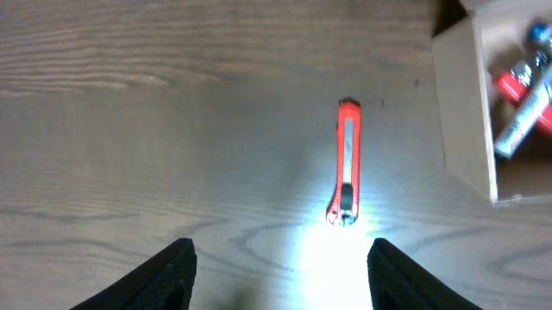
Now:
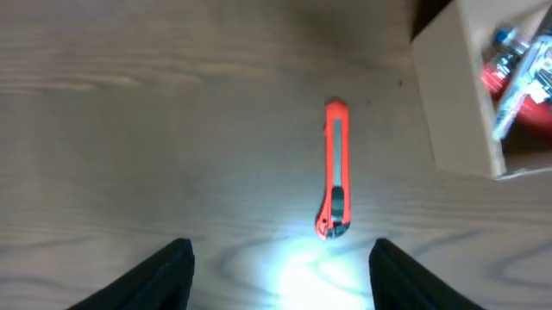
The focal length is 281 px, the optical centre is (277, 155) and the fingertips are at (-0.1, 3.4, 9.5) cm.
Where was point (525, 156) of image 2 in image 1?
[537, 169]
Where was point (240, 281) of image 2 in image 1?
[259, 256]
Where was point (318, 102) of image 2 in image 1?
[333, 101]
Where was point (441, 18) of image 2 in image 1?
[458, 32]
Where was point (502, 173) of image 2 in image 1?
[497, 197]
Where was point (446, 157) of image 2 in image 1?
[455, 163]
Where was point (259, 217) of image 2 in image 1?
[275, 205]
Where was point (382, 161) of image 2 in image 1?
[392, 160]
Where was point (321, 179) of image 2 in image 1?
[333, 174]
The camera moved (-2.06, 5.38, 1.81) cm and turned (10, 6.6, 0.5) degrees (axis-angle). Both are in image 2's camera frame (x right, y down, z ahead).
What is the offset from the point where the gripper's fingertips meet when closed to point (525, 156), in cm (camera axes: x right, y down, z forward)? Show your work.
Match in image 1: (537, 169)
Lens distortion: small
Without the rotation = (537, 169) rotated by (-10, -6.6, -0.5) degrees = (488, 214)
Shift in y = 214 - 156 = 58 px
Pixels from centre = 214 - 155 = 59 px
Depth = (focal length * move down - pixels from centre * move ahead) / shift = (281 * 5.38 - 59 * 1.81) / 58 = (1511.78 - 106.79) / 58 = 1404.99 / 58 = 24.2 cm
Right of the camera: about 21.7 cm
Down from the camera: about 0.1 cm
Offset = (right, down, depth) - fingertips = (21.7, 0.1, 24.2) - (-0.1, 3.4, 9.5) = (21.8, -3.3, 14.7) cm
Between the fingers? no
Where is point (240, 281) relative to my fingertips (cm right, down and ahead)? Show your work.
Match in image 1: (259, 256)
Lens distortion: small
Without the rotation = (259, 256) rotated by (-10, -6.6, -0.5) degrees = (224, 318)
Shift in y = 318 - 281 = 37 px
Pixels from centre = 318 - 155 = 163 px
Depth = (focal length * move down - pixels from centre * move ahead) / shift = (281 * 5.38 - 163 * 1.81) / 37 = (1511.78 - 295.03) / 37 = 1216.75 / 37 = 32.9 cm
Right of the camera: about -4.5 cm
Down from the camera: about 14.9 cm
Offset = (right, down, depth) - fingertips = (-4.5, 14.9, 32.9) - (-0.1, 3.4, 9.5) = (-4.4, 11.5, 23.4) cm
Between the fingers? no
